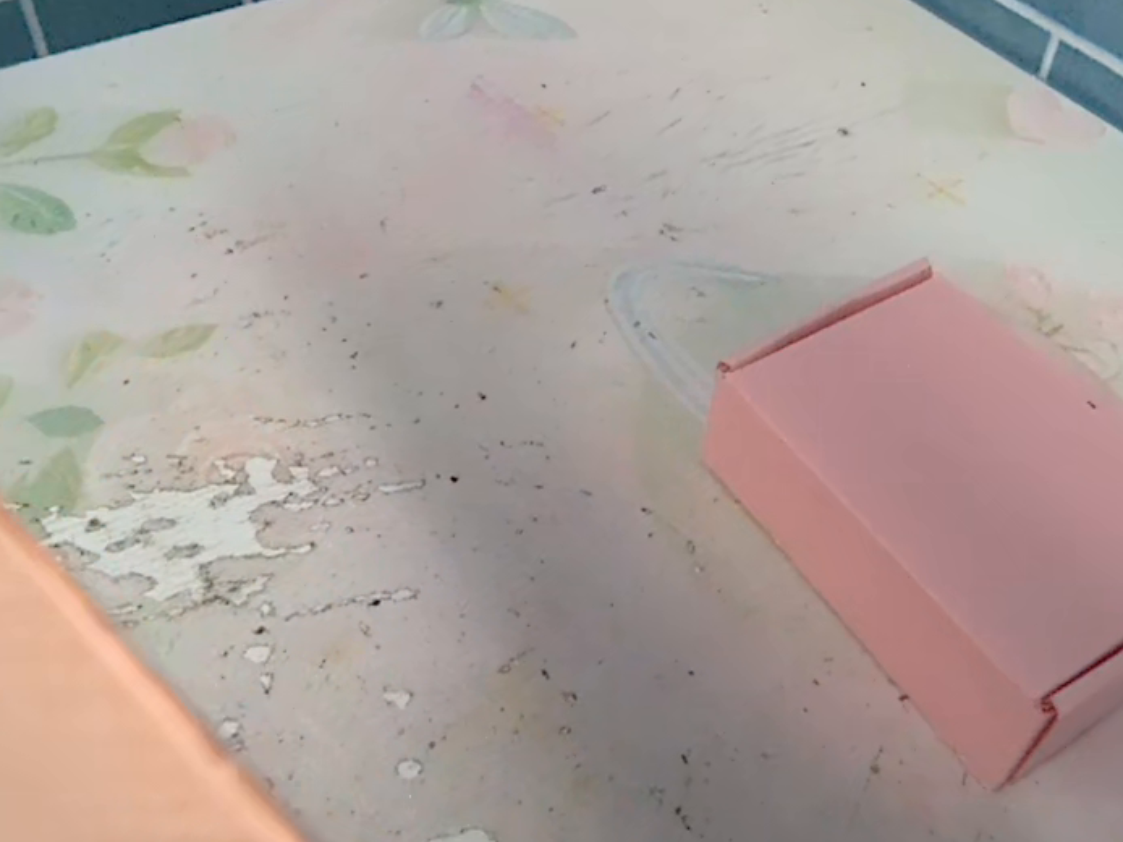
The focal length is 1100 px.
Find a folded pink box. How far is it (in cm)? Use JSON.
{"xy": [974, 509], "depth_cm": 34.4}
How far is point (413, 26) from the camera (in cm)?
62.1
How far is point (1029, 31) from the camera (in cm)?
63.8
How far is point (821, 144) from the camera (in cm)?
55.3
